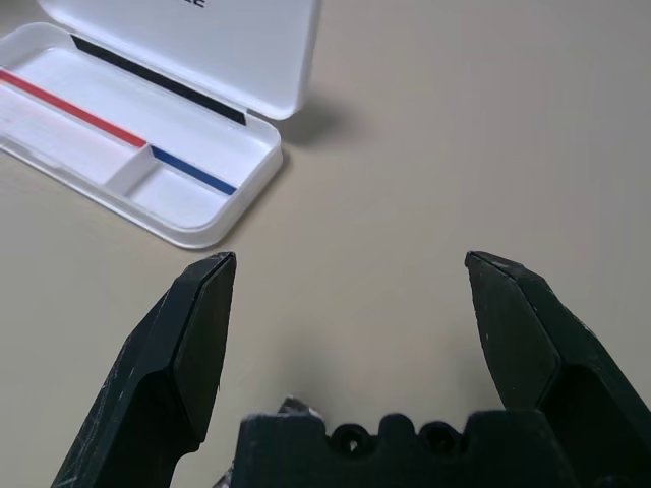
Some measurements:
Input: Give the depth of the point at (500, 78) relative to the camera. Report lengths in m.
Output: 0.289
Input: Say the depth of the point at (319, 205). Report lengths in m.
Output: 0.218
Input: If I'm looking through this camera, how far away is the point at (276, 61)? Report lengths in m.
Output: 0.216
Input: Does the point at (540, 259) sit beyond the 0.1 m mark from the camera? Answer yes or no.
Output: yes
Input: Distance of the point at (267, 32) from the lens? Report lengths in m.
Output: 0.210
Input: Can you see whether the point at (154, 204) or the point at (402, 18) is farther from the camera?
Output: point at (402, 18)
